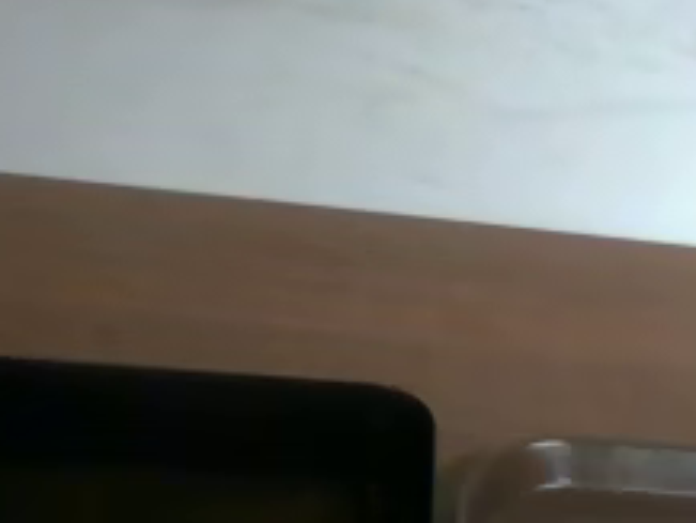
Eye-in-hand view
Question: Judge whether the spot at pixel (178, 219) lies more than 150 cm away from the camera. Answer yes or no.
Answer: No

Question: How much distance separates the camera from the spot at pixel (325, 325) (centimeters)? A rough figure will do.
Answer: About 51 cm

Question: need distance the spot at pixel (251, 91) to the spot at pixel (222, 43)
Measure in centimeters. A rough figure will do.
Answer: About 3 cm

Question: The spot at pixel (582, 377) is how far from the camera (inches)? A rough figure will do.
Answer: About 19 in

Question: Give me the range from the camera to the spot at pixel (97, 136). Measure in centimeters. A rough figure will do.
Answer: About 66 cm

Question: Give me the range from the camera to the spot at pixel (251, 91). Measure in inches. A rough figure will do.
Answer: About 25 in

